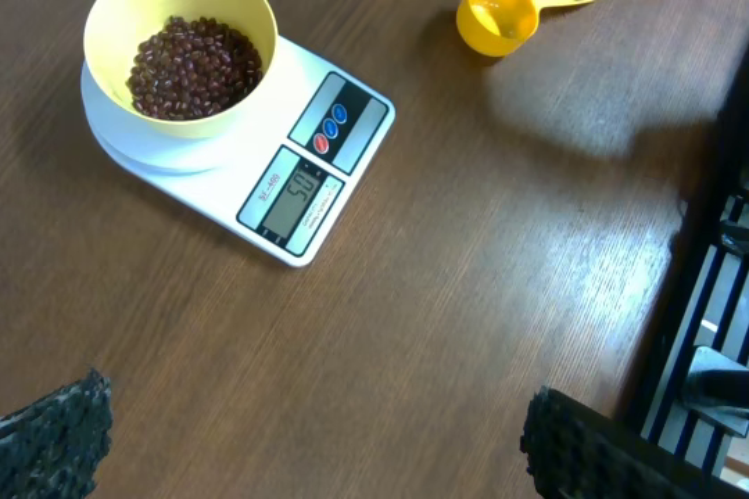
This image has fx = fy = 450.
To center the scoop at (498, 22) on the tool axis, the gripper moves 14.5 cm to the right and 7.9 cm up.
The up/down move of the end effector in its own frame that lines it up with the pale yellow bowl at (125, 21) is 7.8 cm up.
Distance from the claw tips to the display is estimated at 24.7 cm.
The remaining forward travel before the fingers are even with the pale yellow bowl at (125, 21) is 26.7 cm.
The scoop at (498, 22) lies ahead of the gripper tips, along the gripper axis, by 35.1 cm.
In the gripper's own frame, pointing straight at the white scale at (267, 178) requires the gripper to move down.
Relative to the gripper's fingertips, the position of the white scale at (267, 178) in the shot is higher.
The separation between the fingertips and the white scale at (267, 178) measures 25.3 cm.
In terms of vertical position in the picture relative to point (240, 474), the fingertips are further up.
